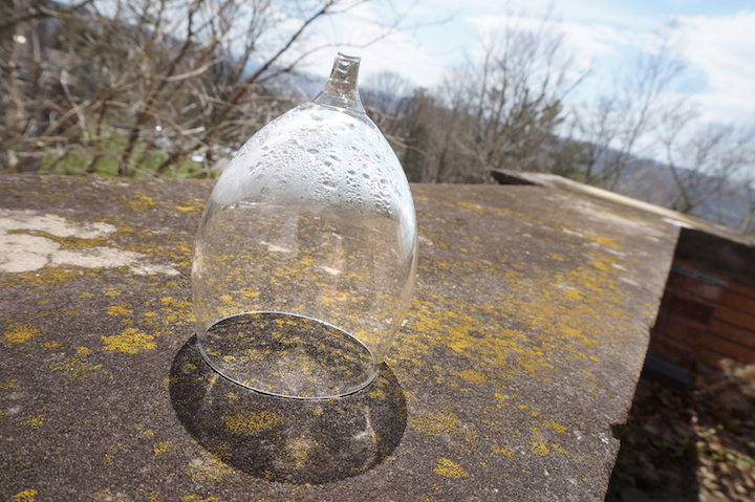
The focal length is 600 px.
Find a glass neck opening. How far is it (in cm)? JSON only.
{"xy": [342, 85], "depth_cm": 22.9}
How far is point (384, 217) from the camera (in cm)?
23.7
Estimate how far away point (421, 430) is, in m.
0.207
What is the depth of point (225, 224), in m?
0.243
